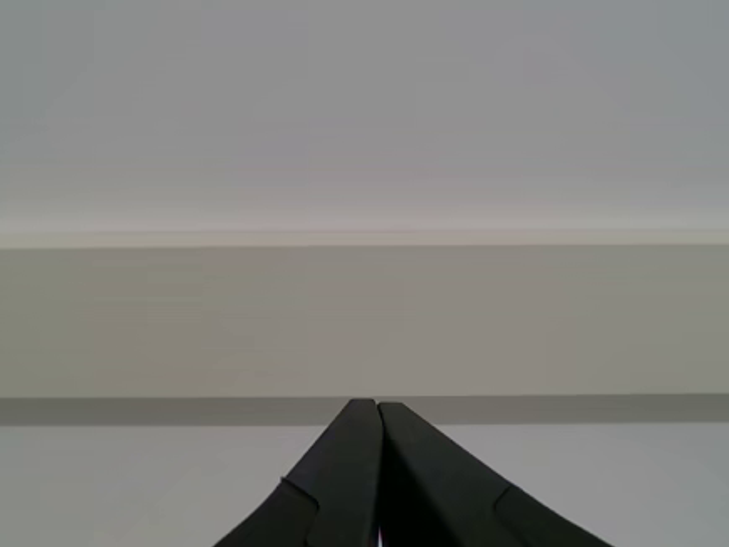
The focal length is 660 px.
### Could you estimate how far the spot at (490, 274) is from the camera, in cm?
44.0

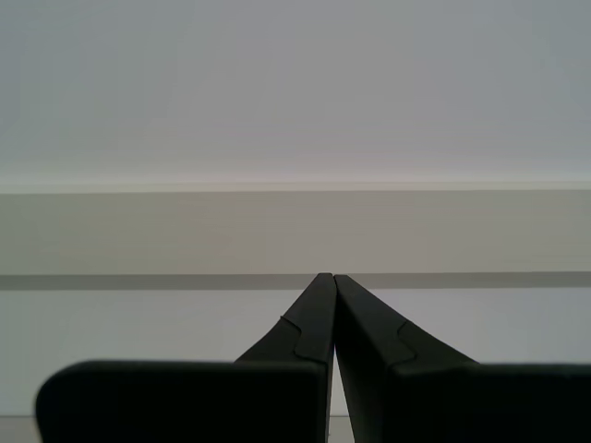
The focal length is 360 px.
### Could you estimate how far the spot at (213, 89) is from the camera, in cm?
41.2

